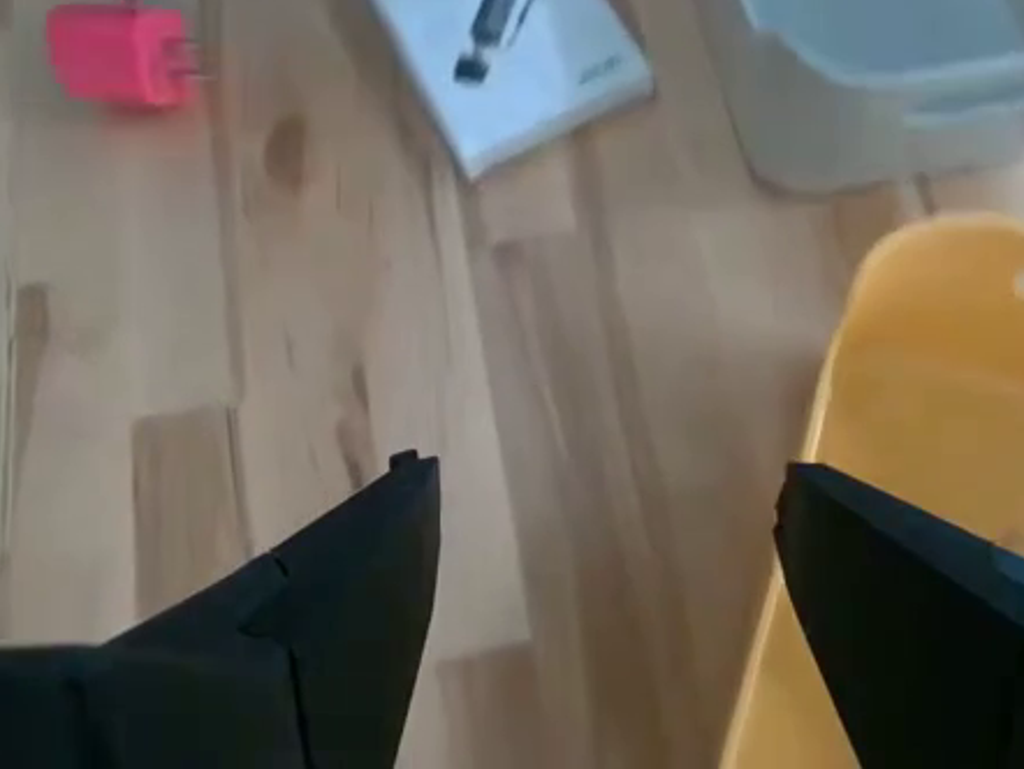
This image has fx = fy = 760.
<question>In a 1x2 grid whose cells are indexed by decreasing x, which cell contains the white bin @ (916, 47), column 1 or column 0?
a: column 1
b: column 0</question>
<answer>b: column 0</answer>
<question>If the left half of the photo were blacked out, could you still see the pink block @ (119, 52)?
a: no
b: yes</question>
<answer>a: no</answer>
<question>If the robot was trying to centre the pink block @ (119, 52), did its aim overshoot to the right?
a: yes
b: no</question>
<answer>a: yes</answer>
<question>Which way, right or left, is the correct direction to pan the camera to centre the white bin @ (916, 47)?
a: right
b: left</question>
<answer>a: right</answer>
